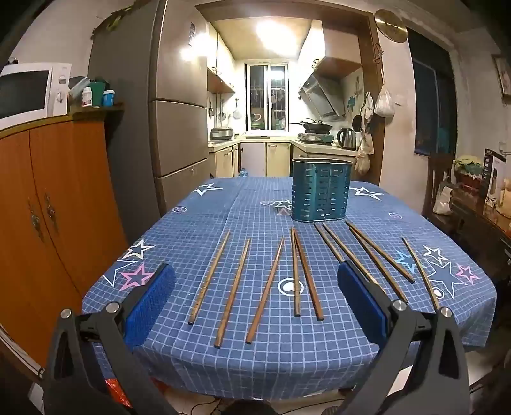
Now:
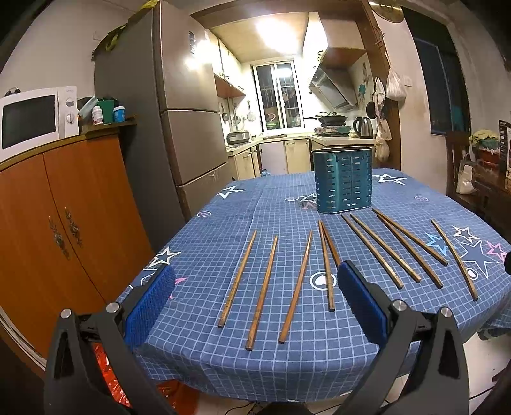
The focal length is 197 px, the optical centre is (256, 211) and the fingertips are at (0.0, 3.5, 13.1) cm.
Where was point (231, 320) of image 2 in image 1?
[200, 318]
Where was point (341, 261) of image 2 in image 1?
[310, 269]
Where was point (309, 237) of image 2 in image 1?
[281, 243]
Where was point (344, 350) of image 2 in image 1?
[307, 354]
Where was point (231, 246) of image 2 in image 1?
[204, 244]
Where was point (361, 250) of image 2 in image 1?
[330, 260]
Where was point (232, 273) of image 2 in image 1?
[203, 272]
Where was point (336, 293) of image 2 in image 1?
[302, 300]
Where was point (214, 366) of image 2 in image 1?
[184, 362]
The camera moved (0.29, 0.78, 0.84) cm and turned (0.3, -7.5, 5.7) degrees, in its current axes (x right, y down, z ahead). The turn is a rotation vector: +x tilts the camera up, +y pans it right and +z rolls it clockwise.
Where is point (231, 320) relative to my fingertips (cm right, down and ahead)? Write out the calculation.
In image 1: (200, 318)
Lens distortion: too large to triangulate
Depth ≈ 20.8 cm
Right of the camera ≈ -3.0 cm
Down from the camera ≈ 13.1 cm
Offset = (right, down, depth) − fingertips = (-3.0, 13.1, 20.8) − (0.0, 3.5, 13.1) = (-3.0, 9.6, 7.7) cm
If I closed now, would that point be between the fingertips? no
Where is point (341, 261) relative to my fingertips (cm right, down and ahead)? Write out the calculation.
In image 1: (310, 269)
Lens distortion: small
Corrected for the turn = (310, 269) rotated by (-0.3, 7.5, -5.7) degrees = (345, 266)
Disparity in y = 266 − 261 = 5 px, too small to triangulate
Depth ≈ 27.2 cm
Right of the camera ≈ 12.9 cm
Down from the camera ≈ 7.6 cm
Offset = (right, down, depth) − fingertips = (12.9, 7.6, 27.2) − (0.0, 3.5, 13.1) = (12.9, 4.1, 14.1) cm
If I closed now, would that point be between the fingertips? no
